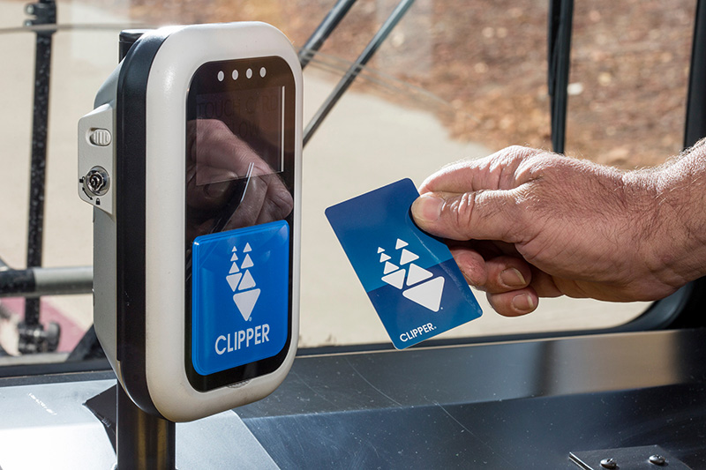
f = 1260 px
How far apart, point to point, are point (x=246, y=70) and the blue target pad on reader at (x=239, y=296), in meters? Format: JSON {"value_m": 0.109}
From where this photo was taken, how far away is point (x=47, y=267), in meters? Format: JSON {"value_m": 1.019}
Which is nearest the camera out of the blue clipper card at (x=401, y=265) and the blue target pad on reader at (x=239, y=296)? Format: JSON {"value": "blue target pad on reader"}
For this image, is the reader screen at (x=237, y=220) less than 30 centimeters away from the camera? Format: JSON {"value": false}
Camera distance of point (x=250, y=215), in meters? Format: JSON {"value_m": 0.615}
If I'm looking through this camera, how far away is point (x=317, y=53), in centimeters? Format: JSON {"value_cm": 98.7}
